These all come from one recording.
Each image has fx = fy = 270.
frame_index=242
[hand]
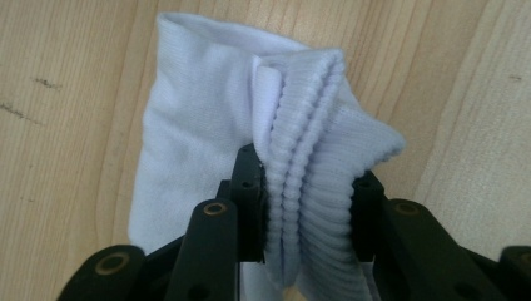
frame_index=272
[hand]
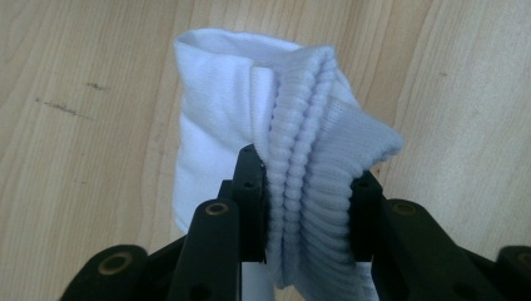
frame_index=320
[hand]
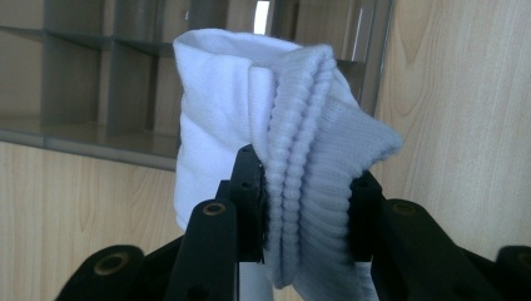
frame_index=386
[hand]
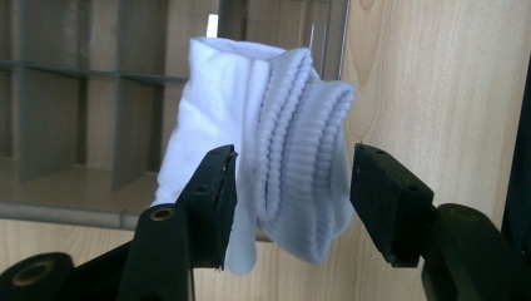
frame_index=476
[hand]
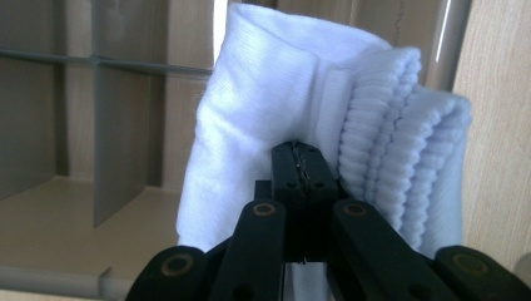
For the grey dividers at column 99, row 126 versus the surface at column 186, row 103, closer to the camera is the grey dividers at column 99, row 126.
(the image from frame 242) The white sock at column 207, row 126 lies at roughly 4.0 inches from the camera.
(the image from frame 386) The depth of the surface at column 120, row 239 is 8.8 inches.
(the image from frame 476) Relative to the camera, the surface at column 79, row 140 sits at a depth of 6.5 inches.
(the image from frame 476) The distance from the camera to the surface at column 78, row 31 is 6.1 inches.
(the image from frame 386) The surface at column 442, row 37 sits 8.1 inches from the camera.
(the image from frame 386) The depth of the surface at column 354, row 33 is 8.1 inches.
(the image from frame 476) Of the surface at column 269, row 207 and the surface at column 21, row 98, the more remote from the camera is the surface at column 21, row 98.
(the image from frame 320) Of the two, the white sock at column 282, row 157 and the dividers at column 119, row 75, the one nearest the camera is the white sock.
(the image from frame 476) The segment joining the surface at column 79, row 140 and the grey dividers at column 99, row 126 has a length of 2.6 inches.
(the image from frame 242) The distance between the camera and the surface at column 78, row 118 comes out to 5.3 inches.
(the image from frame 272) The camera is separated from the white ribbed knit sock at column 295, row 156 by 3.5 inches.
